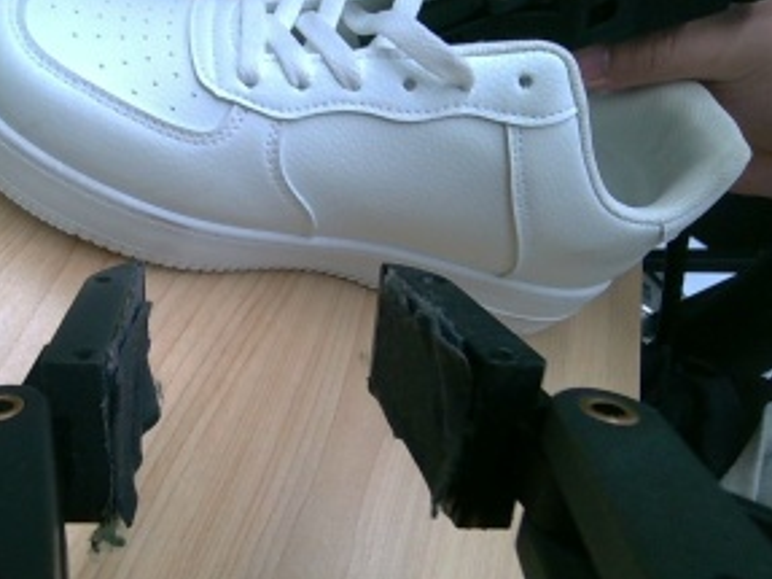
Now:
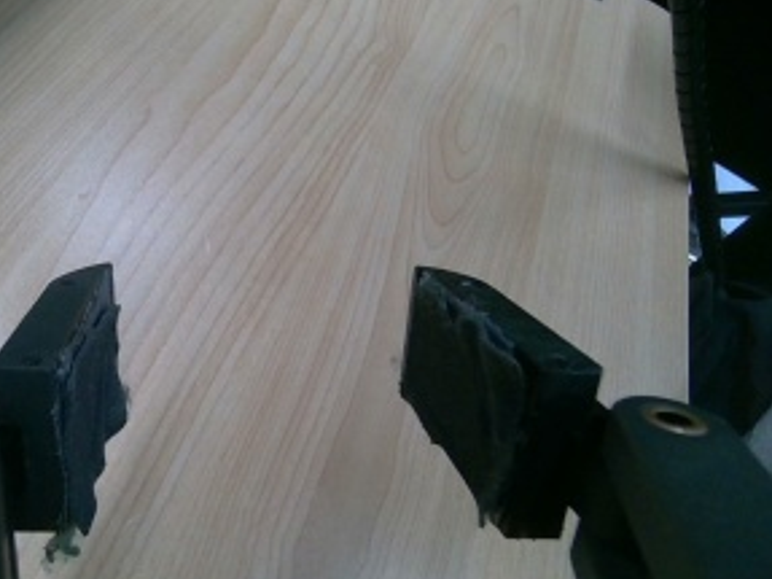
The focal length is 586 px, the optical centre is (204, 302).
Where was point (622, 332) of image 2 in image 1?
hidden
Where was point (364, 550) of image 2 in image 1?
out of view
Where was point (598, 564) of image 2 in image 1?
on the gripper
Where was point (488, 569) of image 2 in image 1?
out of view
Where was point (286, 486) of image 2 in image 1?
[244, 568]
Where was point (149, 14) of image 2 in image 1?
hidden
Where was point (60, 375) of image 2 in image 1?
on the gripper
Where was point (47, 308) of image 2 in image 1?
on the gripper
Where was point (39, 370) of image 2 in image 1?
on the gripper
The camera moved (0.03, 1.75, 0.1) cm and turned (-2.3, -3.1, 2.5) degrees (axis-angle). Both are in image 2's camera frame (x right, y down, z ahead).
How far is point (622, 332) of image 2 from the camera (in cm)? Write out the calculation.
Match in image 1: hidden, so can't triangulate
Depth by eye: about 25.3 cm
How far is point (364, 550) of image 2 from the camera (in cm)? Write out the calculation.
Match in image 1: out of view, so can't triangulate
Depth by eye: about 17.9 cm
